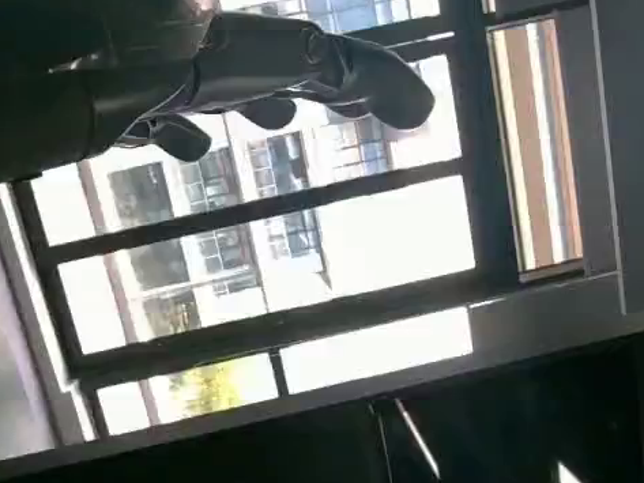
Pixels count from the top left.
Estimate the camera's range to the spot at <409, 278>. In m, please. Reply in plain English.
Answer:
Looks like 2.82 metres.
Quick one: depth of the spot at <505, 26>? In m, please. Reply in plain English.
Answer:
Estimated at 2.62 metres.
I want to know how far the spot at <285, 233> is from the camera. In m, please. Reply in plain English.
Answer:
Estimated at 2.78 metres.
